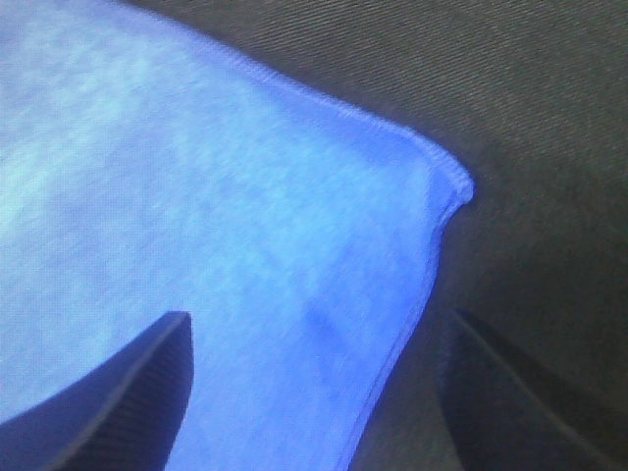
**Question:** Quick sanity check: the point at (208, 182) more than 300 millimetres out from the camera? Yes or no?
**Answer:** No

**Question:** Say the depth of the point at (357, 112). I need it in millimeters. Leave out the unit.
**Answer:** 217

**Question:** Say how far the point at (208, 182) is from the point at (266, 162). I need it in millimeters. Leave out the unit.
**Answer:** 27

**Question:** How far from the camera would you say the point at (69, 284) is? I need it in millimeters. Leave out the unit.
**Answer:** 210

